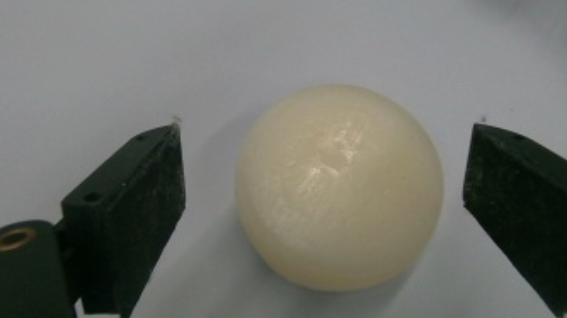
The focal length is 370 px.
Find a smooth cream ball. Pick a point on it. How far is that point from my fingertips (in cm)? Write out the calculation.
Where the fingertips would meet: pixel (317, 148), depth ≈ 11.4 cm
Smooth cream ball: pixel (339, 184), depth ≈ 10.8 cm
Forward = object depth - fingertip depth = 10.8 - 11.4 = -0.6 cm
Right of the fingertips ≈ 0.6 cm
Down from the fingertips ≈ 1.0 cm
Straight-line distance = sqrt(forward^2 + right^2 + down^2) = sqrt((-0.6)^2 + 0.6^2 + 1.0^2) = 1.3 cm
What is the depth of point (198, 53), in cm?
17.5
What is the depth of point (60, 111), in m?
0.16
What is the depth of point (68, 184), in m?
0.14
